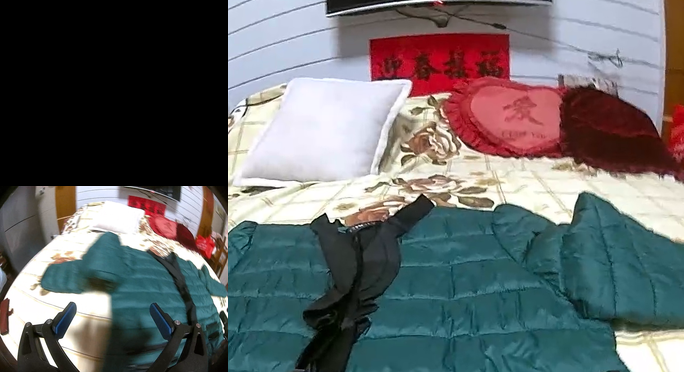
measured depth of the white pillow located at (325, 135): 0.80 meters
distance camera to the dark green quilted jacket located at (463, 348): 0.21 meters
lens-to-spot at pixel (263, 209) distance: 0.61 meters
3D distance between the dark green quilted jacket located at (463, 348) and the black strip located at (347, 295): 0.11 meters
the black strip located at (347, 295) depth (from camera): 0.26 meters
